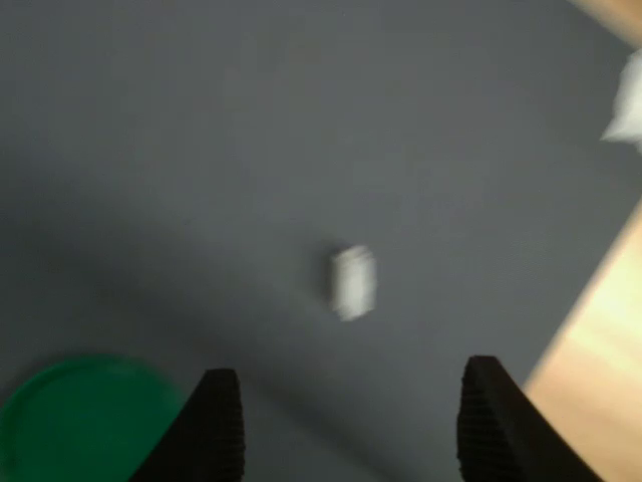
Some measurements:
The white terminal lies at roughly twenty-seven centimetres from the camera.
In the real scene, the green lid seen at (87,419) and the white terminal seen at (353,265) are separated by fourteen centimetres, point to point.
The green lid is at a depth of twenty-seven centimetres.
To fit around the white terminal, the fingers should spread two centimetres.
